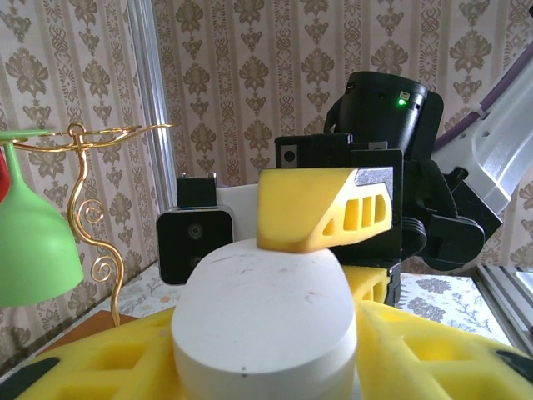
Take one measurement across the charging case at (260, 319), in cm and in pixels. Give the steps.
Actual size ≈ 3.6 cm
Opposite edges: (172, 319), (355, 319)
Size in the image = 355 − 172 = 183 px
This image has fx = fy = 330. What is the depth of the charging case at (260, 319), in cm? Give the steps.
Depth = focal length × actual size ÷ size in the image = 330 × 3.6 ÷ 183 = 6.5 cm
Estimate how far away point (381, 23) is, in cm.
61.7
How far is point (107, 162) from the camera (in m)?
0.674
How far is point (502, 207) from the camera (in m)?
0.251
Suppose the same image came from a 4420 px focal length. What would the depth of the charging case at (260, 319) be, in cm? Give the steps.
Depth = focal length × actual size ÷ size in the image = 4420 × 3.6 ÷ 183 = 87.0 cm
